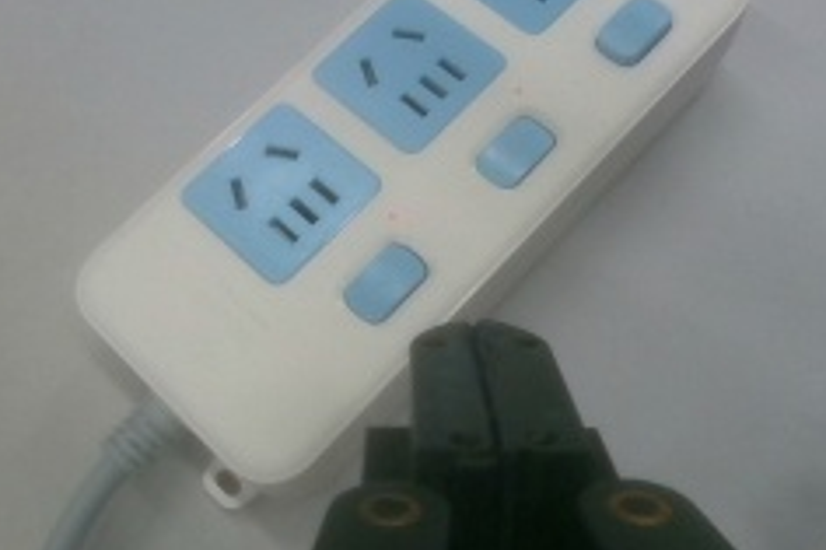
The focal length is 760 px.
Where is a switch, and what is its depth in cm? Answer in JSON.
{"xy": [386, 282], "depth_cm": 16.3}
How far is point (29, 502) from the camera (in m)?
0.183
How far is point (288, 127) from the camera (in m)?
0.175
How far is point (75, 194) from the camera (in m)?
0.207
